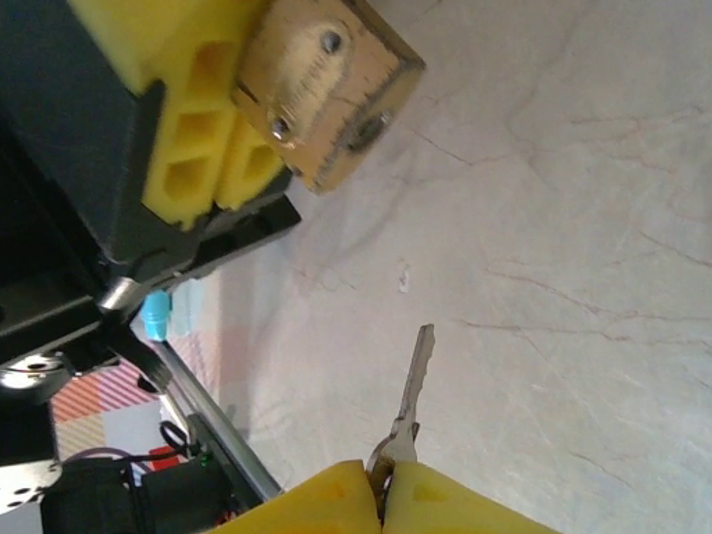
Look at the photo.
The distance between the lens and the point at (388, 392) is 219 millimetres.
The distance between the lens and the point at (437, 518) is 71 millimetres.
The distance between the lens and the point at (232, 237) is 150 millimetres.
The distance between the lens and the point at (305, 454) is 305 millimetres.
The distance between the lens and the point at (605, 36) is 121 millimetres.
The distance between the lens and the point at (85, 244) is 122 millimetres.
